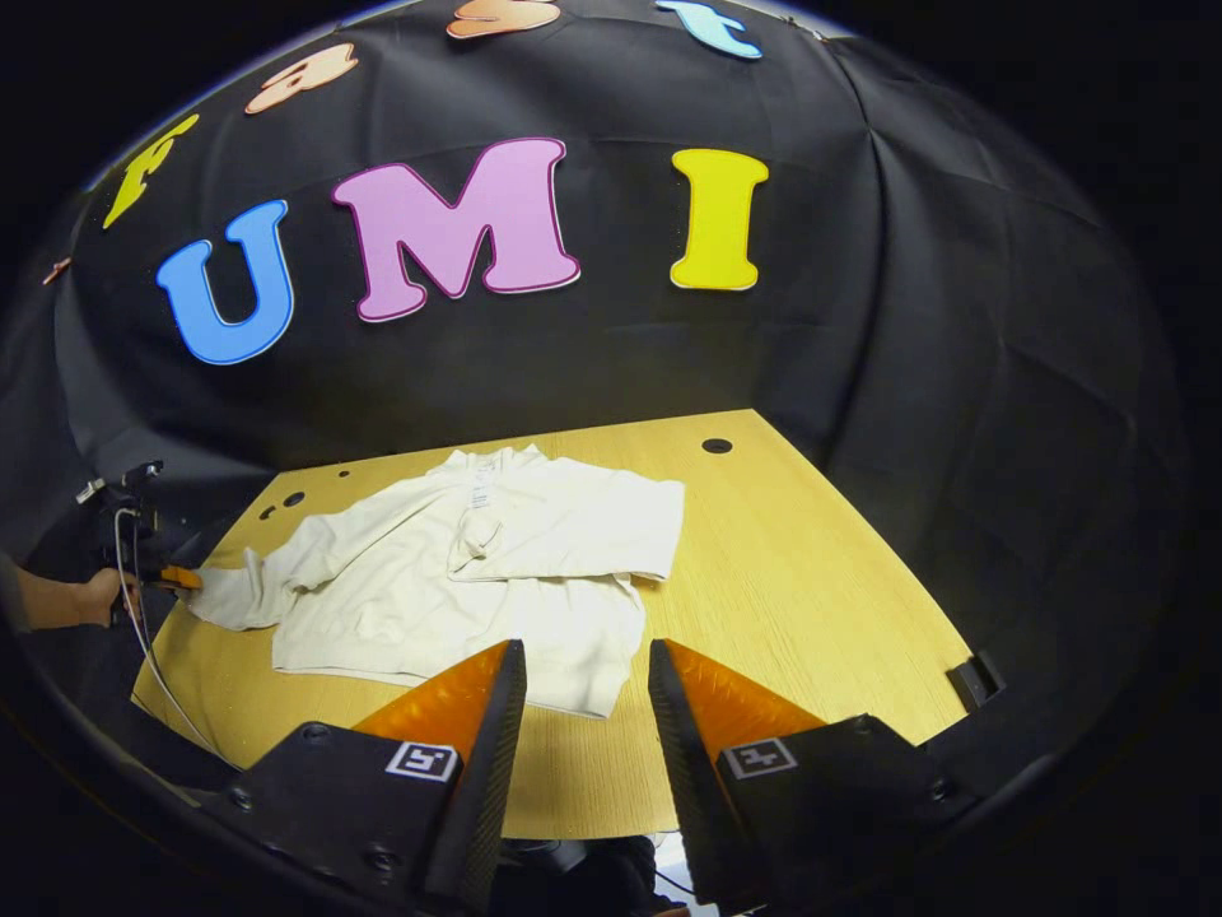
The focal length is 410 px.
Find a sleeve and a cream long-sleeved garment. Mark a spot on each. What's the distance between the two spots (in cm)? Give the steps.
Sleeve: at (582, 520), depth ≈ 55.2 cm
Cream long-sleeved garment: at (491, 552), depth ≈ 52.8 cm
Offset in the image plane ≈ 12.9 cm
Depth offset = 55.2 − 52.8 = 2.4 cm
Total distance = √(offset in the image plane² + depth offset²) = √(12.9² + 2.4²) = 13.1 cm
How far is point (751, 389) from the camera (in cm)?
78.7
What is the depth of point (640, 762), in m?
0.257
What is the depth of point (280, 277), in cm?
46.7
